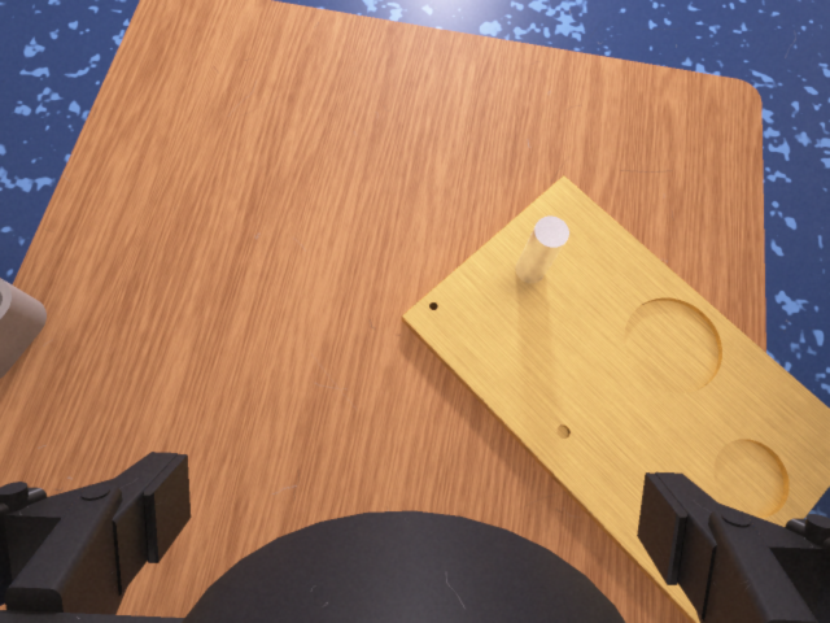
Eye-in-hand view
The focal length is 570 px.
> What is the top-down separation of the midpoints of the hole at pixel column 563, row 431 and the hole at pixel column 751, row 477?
8.8 cm.
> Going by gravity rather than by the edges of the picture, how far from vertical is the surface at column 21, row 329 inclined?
0°.
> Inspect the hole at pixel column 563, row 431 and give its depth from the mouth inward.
0.4 cm.
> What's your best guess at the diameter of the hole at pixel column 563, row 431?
0.6 cm.
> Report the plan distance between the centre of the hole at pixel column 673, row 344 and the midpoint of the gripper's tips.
15.1 cm.
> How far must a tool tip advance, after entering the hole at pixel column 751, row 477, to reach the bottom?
0.4 cm.
